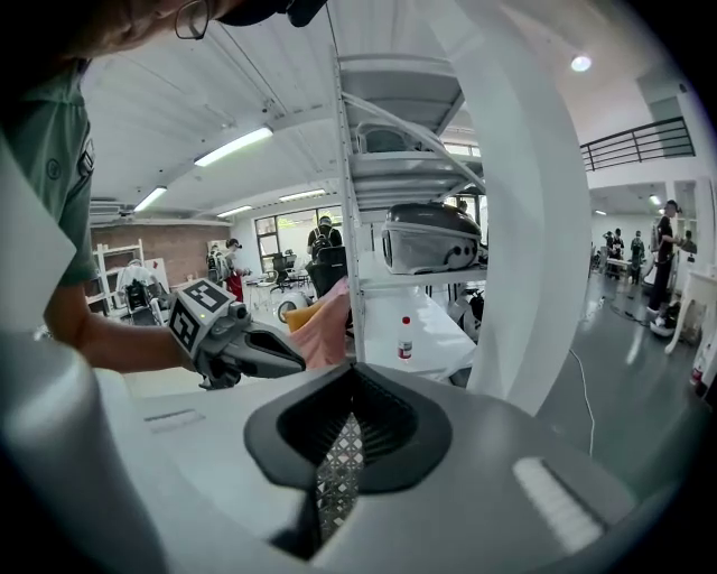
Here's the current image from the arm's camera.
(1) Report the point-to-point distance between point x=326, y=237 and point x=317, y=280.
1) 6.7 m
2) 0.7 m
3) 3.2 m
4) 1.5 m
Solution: 2)
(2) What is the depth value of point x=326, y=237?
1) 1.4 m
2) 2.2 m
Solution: 2)
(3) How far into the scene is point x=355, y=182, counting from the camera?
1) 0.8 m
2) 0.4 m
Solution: 1)
